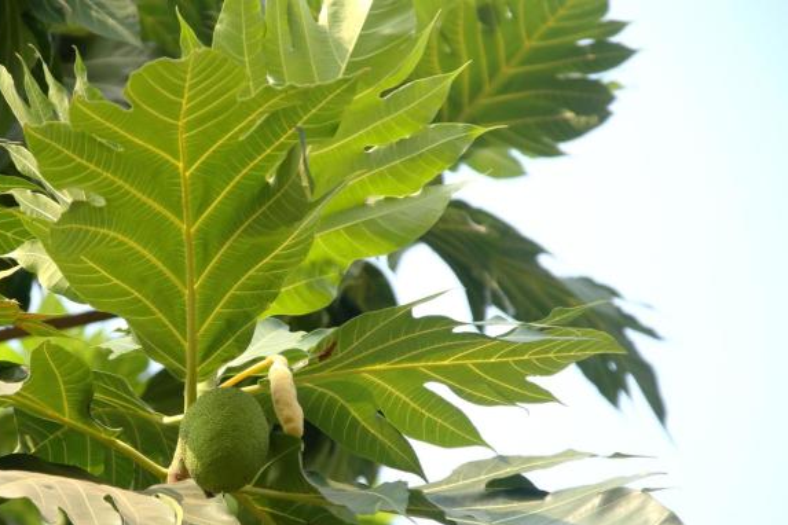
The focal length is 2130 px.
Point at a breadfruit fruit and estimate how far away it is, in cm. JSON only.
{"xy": [224, 440], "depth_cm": 247.5}
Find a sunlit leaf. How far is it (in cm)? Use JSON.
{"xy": [183, 204], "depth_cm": 252.6}
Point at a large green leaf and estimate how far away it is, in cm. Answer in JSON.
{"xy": [425, 355], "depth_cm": 269.3}
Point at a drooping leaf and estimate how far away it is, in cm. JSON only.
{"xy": [76, 503], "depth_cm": 229.5}
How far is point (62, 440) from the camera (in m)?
2.81
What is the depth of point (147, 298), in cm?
259.1
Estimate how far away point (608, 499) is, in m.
2.58
